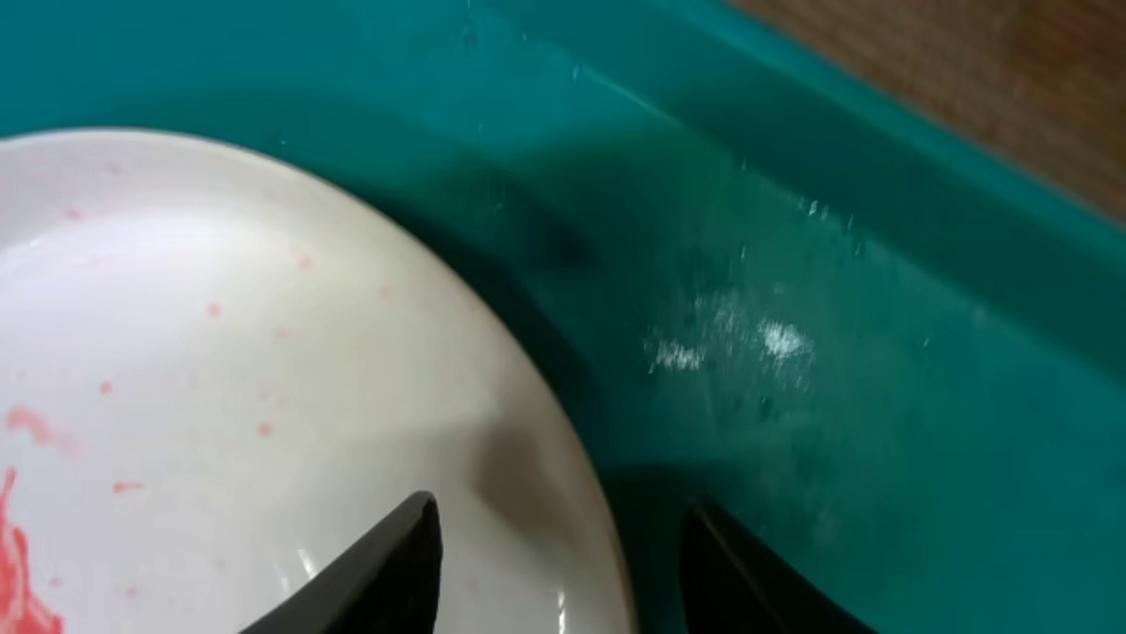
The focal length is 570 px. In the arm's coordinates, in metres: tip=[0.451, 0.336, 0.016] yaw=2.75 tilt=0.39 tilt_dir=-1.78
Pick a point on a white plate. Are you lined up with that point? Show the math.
White plate: at (264, 375)
Where the gripper would land: (561, 503)
Gap right in the picture ≈ -0.059 m
Gap up in the picture ≈ 0.021 m
Picture right, in the arm's axes = (cos(yaw), sin(yaw)) = (cos(2.75), sin(2.75)) = (-0.924, 0.382)
Picture up, in the arm's axes = (-sin(yaw), cos(yaw)) = (-0.382, -0.924)
Move = gap right · picture right + gap up · picture up = -0.059 · (-0.924, 0.382) + 0.021 · (-0.382, -0.924) = (0.046, -0.042) m
Goal = tip + move = (0.451, 0.336) + (0.046, -0.042) = (0.497, 0.294) m
Distance to move = √(0.046² + (-0.042)²) = 0.062 m
Lined up (within 0.02 m)? 0.062 ≥ 0.02, so no
